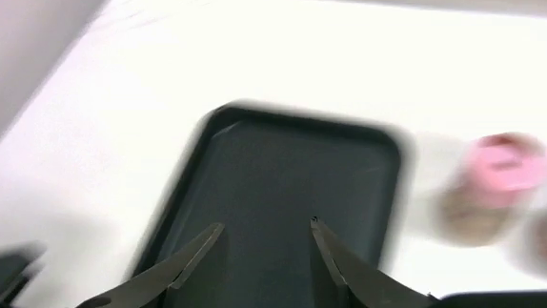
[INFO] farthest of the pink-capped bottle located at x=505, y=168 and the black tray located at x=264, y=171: The black tray.
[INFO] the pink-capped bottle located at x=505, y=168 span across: 4.8 cm.
